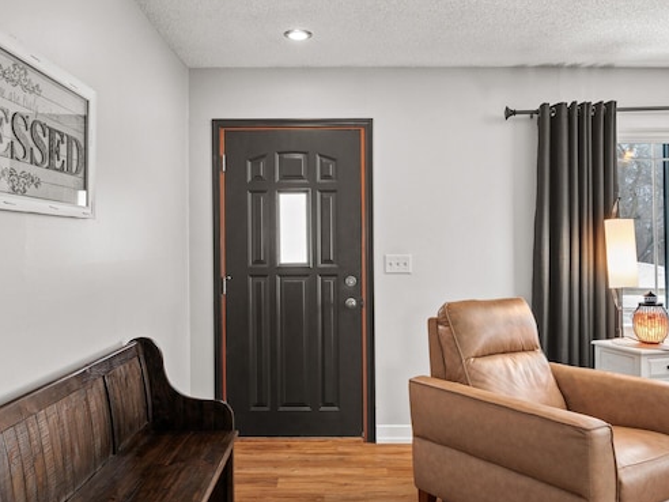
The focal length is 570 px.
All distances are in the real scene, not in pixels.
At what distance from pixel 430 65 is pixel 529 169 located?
3.07 feet

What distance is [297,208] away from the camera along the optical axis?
3.70 metres

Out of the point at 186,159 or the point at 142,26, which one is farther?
the point at 186,159

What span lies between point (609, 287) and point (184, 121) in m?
2.82

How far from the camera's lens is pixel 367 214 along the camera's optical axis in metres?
3.69

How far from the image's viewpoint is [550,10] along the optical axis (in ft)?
9.30

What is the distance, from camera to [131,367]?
92.8 inches

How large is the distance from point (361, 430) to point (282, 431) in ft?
1.69

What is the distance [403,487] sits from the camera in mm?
2934

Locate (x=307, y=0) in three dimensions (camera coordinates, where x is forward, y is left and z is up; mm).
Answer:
(2747, 127, 1204)

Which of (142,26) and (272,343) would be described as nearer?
(142,26)

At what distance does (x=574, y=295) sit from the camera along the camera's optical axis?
352cm

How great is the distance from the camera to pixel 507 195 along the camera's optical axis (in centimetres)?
372

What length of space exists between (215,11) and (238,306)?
1.77 metres

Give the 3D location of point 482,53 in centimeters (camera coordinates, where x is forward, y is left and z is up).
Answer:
(346, -90, 120)

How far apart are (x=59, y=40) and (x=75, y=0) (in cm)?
23

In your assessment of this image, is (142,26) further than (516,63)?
No

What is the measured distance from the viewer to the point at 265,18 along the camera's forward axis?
295 centimetres

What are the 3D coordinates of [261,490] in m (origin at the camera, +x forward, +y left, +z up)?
(2.91, 0.37, -1.23)

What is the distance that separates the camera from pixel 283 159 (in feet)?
12.2

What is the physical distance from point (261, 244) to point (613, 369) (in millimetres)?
2211
